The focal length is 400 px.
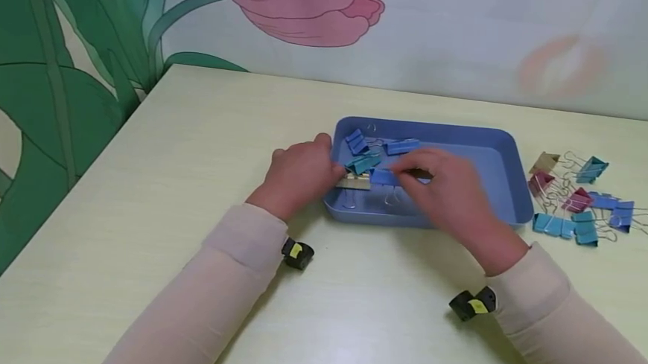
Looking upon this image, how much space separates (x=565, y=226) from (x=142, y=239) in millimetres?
533

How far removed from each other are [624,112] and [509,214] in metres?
0.348

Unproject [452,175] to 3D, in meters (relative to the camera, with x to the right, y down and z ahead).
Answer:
(0.123, -0.006, 0.372)

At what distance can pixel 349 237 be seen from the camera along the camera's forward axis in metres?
0.503

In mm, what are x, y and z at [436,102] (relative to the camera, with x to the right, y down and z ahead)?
(196, -154, 669)

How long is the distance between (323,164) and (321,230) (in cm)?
9.9

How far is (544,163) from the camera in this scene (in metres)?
0.534

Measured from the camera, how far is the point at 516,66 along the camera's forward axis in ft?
1.959

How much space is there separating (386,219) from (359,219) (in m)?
0.035

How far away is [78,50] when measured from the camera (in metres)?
0.527

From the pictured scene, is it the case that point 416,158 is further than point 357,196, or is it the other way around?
point 357,196

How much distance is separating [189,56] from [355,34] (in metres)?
0.300

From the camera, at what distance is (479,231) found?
366 mm

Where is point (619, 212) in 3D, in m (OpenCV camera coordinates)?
(0.416, 0.051, 0.512)

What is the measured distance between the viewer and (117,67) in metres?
0.623

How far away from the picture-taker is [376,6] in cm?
54.7

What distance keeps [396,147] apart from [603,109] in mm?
398

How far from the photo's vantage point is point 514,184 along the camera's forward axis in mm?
538

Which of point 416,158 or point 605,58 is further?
point 605,58

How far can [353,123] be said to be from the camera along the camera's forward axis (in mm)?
613
